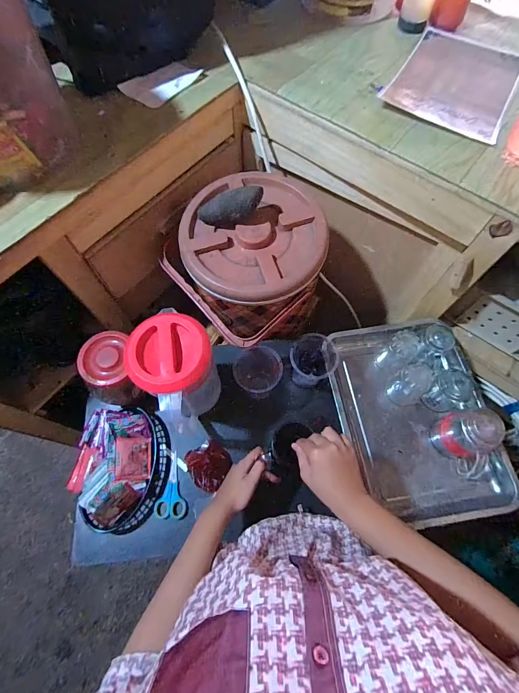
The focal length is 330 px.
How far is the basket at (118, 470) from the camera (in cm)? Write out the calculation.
Edge pixels: (118, 408), (118, 534)
True span across the view: about 23.4 cm
Apparent span = 534 - 408 = 126 px
Depth = focal length * true span / apparent span = 330 * 23.4 / 126 = 61.3 cm
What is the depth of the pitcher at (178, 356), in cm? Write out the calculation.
Edge pixels: (189, 316), (190, 414)
True span across the view: about 17.5 cm
Apparent span = sqrt((190 - 189)^2 + (414 - 316)^2) = 98 px
Depth = focal length * true span / apparent span = 330 * 17.5 / 98 = 58.9 cm
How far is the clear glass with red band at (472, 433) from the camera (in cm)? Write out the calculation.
Edge pixels: (430, 437), (505, 431)
True span across the view: about 13.9 cm
Apparent span = sqrt((505 - 430)^2 + (437 - 431)^2) = 75 px
Depth = focal length * true span / apparent span = 330 * 13.9 / 75 = 61.2 cm
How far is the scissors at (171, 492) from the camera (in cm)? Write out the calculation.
Edge pixels: (176, 453), (158, 518)
True span across the view: about 12.9 cm
Apparent span = sqrt((176 - 158)^2 + (518 - 453)^2) = 67 px
Depth = focal length * true span / apparent span = 330 * 12.9 / 67 = 63.5 cm
